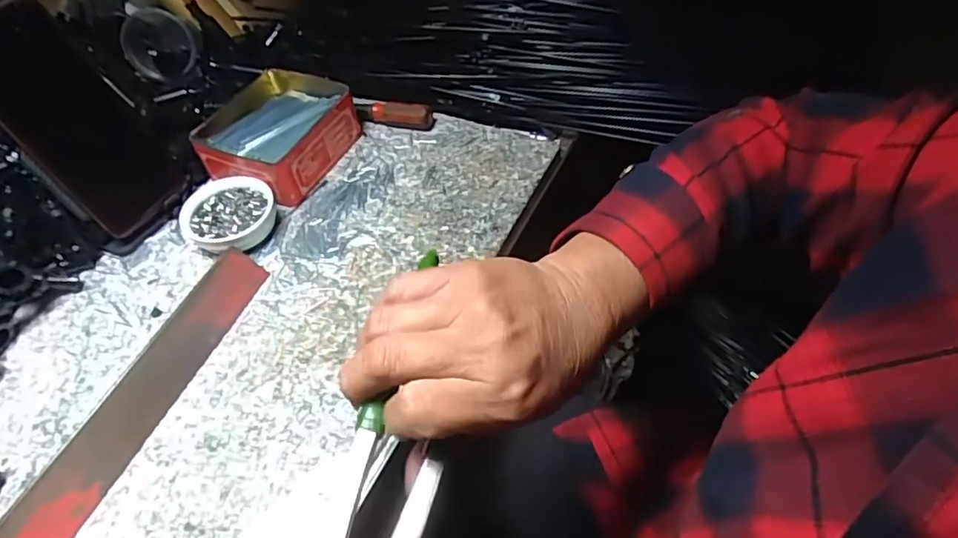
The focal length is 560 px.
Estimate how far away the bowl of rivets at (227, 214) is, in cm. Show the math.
Edges: (178, 215), (276, 215)
Actual size ≈ 8.1 cm
Size in pixels = 276 − 178 = 98 px
Distance = focal length × actual size ÷ size in pixels = 560 × 8.1 ÷ 98 = 46.3 cm
